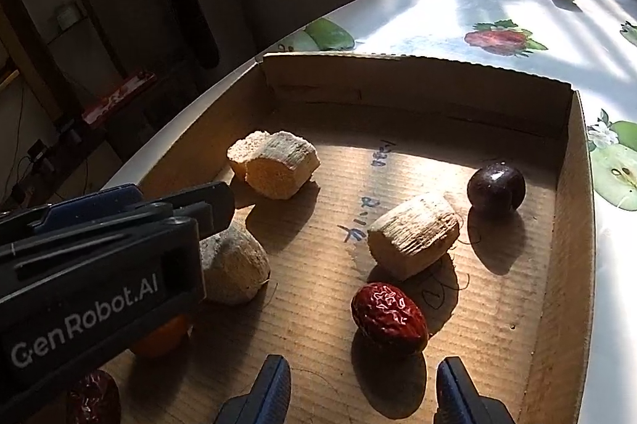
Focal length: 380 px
At full length, the red date near (389, 318) measures close to 3.1 cm.
The longest measurement of the pale cork-like chunk near (420, 228) is around 3.6 cm.
The span of the pale cork-like chunk near (420, 228) from edge to edge is 2.6 cm.
